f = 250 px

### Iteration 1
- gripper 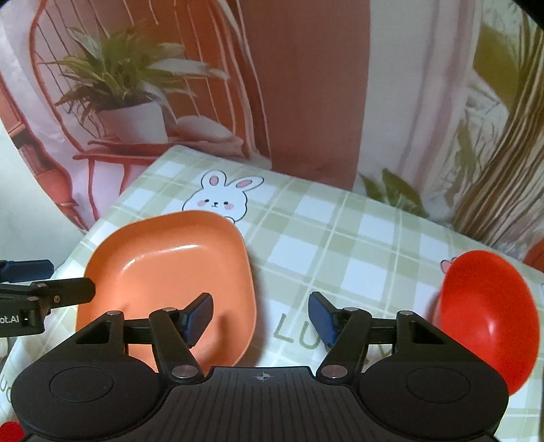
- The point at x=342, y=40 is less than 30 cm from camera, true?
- Yes.

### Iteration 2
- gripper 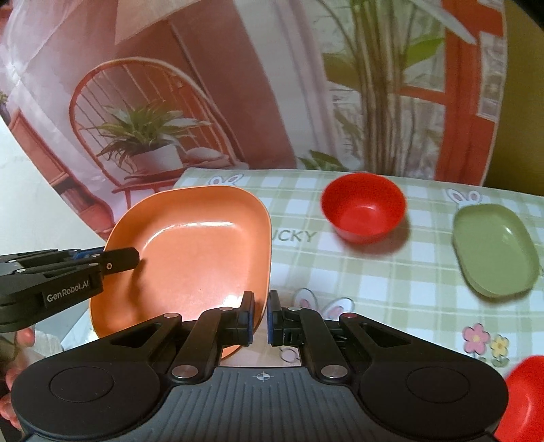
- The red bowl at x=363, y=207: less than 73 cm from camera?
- Yes.
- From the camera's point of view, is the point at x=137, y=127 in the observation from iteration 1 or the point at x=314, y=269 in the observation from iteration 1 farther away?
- Out of the point at x=314, y=269 in the observation from iteration 1 and the point at x=137, y=127 in the observation from iteration 1, the one further from the camera is the point at x=137, y=127 in the observation from iteration 1.
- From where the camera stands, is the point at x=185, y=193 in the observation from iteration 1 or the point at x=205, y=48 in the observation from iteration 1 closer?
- For the point at x=185, y=193 in the observation from iteration 1 versus the point at x=205, y=48 in the observation from iteration 1, closer to the camera is the point at x=205, y=48 in the observation from iteration 1.
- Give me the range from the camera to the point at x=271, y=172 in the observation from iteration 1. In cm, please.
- Seen from the camera, the point at x=271, y=172 in the observation from iteration 1 lies at a depth of 31.9 cm.
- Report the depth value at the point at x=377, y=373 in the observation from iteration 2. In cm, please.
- The estimated depth of the point at x=377, y=373 in the observation from iteration 2 from the camera is 5.2 cm.
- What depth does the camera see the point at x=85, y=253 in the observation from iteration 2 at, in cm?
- From where the picture was taken, the point at x=85, y=253 in the observation from iteration 2 is about 16.8 cm away.
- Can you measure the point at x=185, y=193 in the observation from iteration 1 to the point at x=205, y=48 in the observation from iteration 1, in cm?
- As the crow flies, the point at x=185, y=193 in the observation from iteration 1 to the point at x=205, y=48 in the observation from iteration 1 is 17.1 cm.
